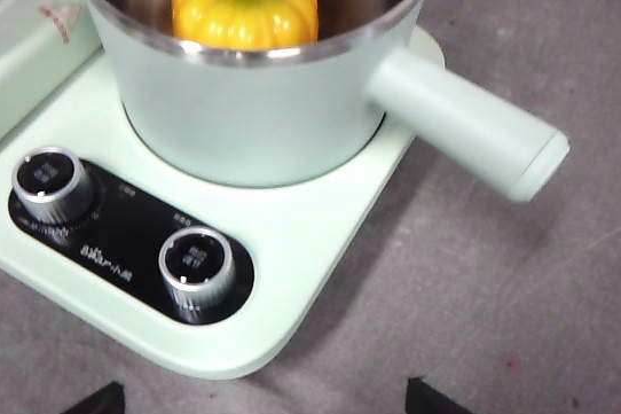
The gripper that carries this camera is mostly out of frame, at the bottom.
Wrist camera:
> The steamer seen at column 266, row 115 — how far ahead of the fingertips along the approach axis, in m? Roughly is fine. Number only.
0.13
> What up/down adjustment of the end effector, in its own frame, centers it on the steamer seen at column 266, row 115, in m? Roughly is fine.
up by 0.06
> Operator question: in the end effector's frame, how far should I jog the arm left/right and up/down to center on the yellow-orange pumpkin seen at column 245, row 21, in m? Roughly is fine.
left by 0.01 and up by 0.10
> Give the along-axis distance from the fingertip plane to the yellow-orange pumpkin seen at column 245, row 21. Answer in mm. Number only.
179
